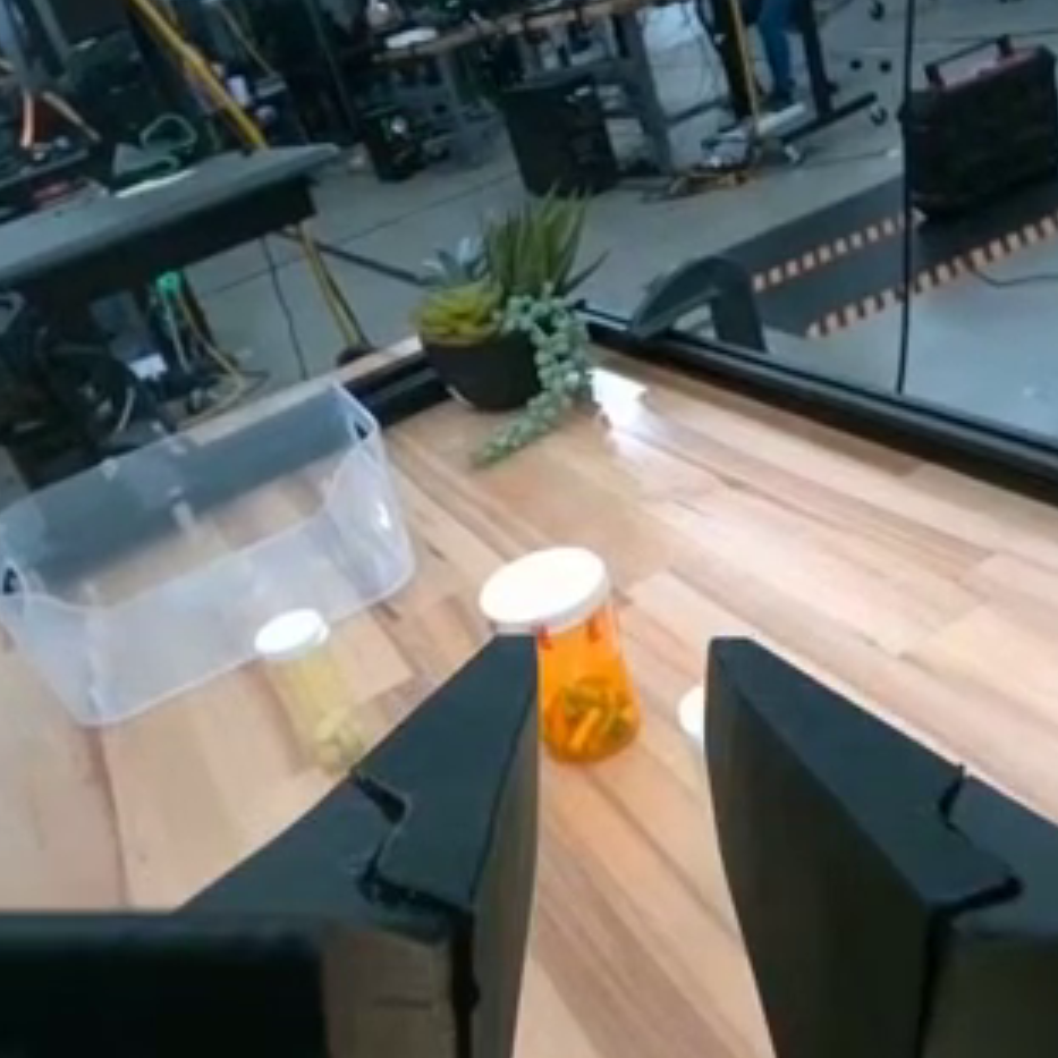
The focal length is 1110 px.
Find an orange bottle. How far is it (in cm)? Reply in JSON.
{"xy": [549, 597], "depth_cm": 38.3}
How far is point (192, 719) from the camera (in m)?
0.509
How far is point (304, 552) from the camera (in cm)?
53.7
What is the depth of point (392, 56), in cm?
434.7
